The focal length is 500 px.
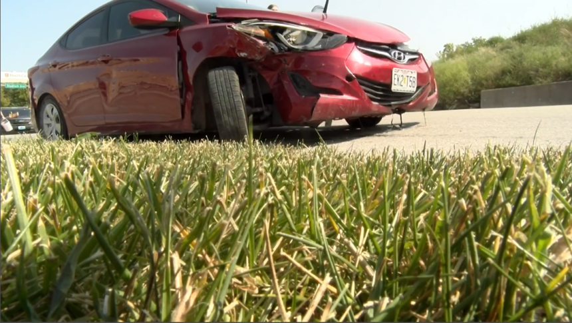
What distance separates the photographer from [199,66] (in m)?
3.51

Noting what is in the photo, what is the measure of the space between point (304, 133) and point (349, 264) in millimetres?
2727

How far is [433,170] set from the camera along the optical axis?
5.51 ft

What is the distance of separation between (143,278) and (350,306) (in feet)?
1.15

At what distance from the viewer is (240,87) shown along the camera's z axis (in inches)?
134

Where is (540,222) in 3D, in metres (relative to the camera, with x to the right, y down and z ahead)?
(0.42, 0.10, 0.84)

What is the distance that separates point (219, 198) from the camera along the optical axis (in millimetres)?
1037

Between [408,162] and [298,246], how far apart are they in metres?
0.93

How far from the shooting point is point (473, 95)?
3.33 m

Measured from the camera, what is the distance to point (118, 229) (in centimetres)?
98

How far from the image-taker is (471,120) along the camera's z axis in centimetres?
321

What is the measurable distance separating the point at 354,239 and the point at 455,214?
21 cm

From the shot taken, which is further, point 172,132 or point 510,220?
point 172,132

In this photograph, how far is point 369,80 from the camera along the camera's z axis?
10.7 ft

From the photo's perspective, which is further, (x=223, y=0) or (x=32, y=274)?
(x=223, y=0)

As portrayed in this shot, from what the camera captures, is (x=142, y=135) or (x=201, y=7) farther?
(x=142, y=135)

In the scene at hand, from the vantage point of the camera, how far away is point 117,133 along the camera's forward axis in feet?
14.4

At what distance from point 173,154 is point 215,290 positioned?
1.57m

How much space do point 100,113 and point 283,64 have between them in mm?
2022

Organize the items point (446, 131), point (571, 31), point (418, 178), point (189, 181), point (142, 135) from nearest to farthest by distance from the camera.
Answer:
point (189, 181) → point (418, 178) → point (571, 31) → point (446, 131) → point (142, 135)

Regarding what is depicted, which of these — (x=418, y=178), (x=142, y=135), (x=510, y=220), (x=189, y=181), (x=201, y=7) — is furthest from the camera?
(x=142, y=135)

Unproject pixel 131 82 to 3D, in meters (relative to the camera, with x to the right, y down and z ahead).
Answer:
(-1.23, -0.63, 4.02)

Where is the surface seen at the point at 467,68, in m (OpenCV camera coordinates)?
(1.10, -0.56, 3.04)
